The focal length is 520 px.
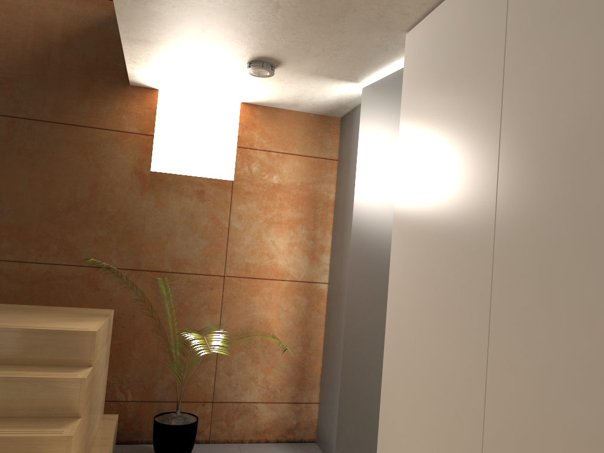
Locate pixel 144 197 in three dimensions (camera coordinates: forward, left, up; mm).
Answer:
(3745, 1125, 209)

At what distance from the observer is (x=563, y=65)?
4.86 feet

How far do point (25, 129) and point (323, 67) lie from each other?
208 centimetres

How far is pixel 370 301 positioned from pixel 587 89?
6.00 ft

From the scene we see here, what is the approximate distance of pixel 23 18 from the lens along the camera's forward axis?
3590 millimetres

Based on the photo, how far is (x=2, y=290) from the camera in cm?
348

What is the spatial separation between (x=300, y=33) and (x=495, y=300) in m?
1.69

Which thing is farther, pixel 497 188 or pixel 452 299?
pixel 452 299

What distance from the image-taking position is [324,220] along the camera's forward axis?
4.08 meters

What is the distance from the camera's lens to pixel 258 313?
12.9ft

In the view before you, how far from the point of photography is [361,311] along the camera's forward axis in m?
3.08

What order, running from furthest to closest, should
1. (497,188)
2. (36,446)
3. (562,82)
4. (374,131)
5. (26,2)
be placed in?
(26,2) > (374,131) > (36,446) > (497,188) > (562,82)

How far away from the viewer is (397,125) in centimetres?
292

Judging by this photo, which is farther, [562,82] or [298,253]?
[298,253]

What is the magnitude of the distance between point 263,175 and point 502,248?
8.29ft

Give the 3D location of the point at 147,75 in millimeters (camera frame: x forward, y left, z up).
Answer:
(3520, 1038, 1014)

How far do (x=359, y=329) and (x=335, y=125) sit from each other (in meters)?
1.76

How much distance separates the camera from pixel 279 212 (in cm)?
399

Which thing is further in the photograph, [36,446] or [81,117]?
[81,117]

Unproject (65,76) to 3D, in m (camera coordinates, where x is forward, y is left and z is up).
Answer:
(3.64, 1.65, 1.05)

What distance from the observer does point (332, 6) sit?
92.9 inches

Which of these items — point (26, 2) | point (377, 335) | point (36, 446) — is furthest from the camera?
point (26, 2)

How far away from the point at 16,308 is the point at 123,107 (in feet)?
5.02
